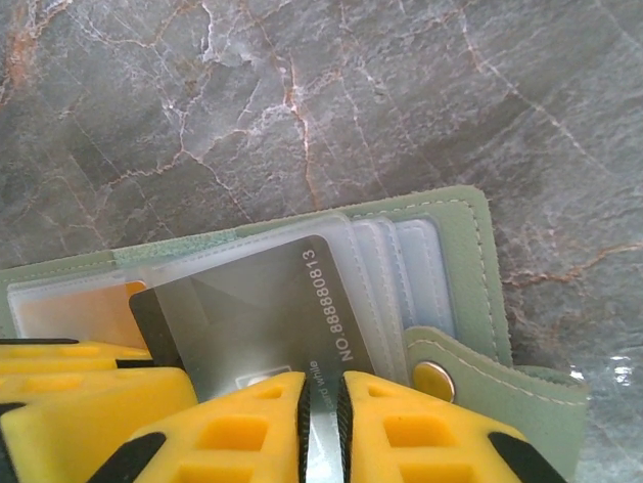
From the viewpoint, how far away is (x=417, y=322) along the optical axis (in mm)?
90

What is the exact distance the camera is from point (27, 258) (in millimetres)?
131

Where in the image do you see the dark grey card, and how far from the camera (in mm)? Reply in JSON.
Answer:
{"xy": [269, 303], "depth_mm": 93}

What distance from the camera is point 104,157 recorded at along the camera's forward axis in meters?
0.112

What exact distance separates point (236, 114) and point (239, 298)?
0.145 ft

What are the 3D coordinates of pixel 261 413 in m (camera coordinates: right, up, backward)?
(-0.011, -0.030, -0.070)

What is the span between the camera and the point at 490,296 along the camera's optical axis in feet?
0.284

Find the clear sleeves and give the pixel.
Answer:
(407, 252)

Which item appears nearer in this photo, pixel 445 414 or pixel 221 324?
pixel 445 414

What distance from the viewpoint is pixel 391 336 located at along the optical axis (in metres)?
0.089

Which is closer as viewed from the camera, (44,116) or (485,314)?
(485,314)

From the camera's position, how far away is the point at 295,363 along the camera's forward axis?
0.095 meters

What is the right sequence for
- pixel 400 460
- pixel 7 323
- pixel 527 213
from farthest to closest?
pixel 7 323, pixel 527 213, pixel 400 460

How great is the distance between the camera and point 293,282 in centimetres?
9.1

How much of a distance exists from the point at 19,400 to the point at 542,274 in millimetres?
102

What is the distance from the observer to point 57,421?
6.7cm

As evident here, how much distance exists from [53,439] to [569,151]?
10.5 cm

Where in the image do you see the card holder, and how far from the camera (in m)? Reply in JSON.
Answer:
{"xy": [458, 262], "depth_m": 0.087}

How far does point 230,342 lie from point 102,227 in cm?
5.5

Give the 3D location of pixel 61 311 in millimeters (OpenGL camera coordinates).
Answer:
(-80, -22, -123)
